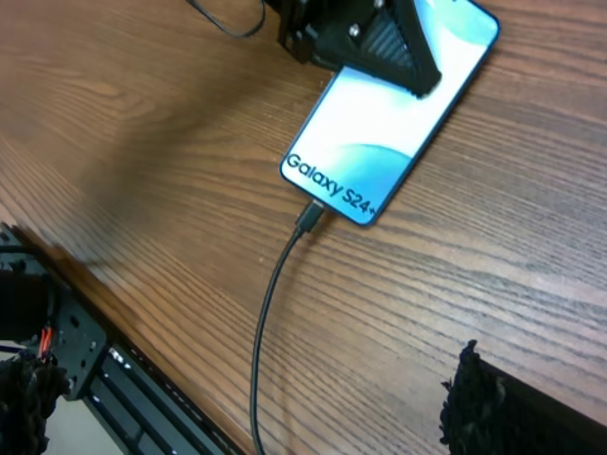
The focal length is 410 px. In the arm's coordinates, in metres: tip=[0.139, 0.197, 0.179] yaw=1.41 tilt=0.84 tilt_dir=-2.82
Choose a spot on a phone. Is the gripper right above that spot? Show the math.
Phone: at (364, 137)
Spot straight below the gripper: (397, 360)
Error right in the picture ≈ -0.003 m
Error up in the picture ≈ 0.143 m
Picture right, in the arm's axes = (cos(yaw), sin(yaw)) = (cos(1.41), sin(1.41)) = (0.160, 0.987)
Picture up, in the arm's axes = (-sin(yaw), cos(yaw)) = (-0.987, 0.160)
Move = error right * picture right + error up * picture up = -0.003 * (0.160, 0.987) + 0.143 * (-0.987, 0.160) = (-0.142, 0.020) m
Target = tip + move = (0.139, 0.197) + (-0.142, 0.020) = (-0.003, 0.217) m
Length of the move = sqrt((-0.142)^2 + 0.020^2) = 0.143 m
Lined up (within 0.02 m)? 0.143 >= 0.02, so no
